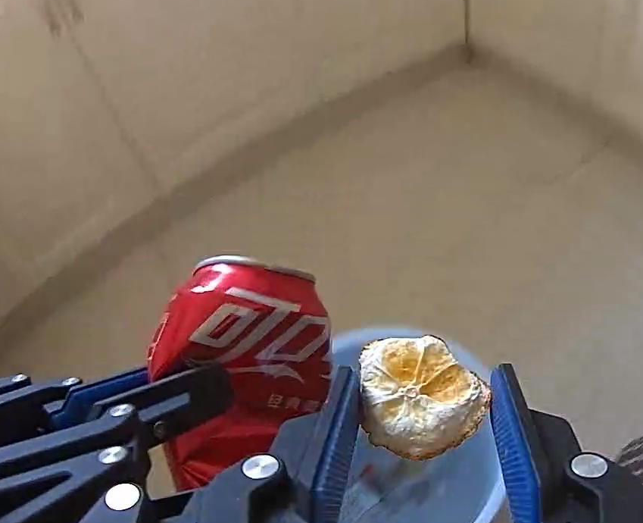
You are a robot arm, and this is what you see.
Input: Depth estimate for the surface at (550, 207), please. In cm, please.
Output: Looks like 81.1 centimeters.
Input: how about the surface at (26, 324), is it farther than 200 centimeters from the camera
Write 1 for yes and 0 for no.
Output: 0
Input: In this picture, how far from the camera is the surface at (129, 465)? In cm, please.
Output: Roughly 9.7 centimeters.
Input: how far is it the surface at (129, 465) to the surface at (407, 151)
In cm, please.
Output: The distance is about 96.8 centimeters.
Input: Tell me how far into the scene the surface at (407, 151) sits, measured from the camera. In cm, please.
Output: 99.2 centimeters or so.
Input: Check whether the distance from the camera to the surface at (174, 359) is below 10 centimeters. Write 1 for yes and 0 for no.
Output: 0
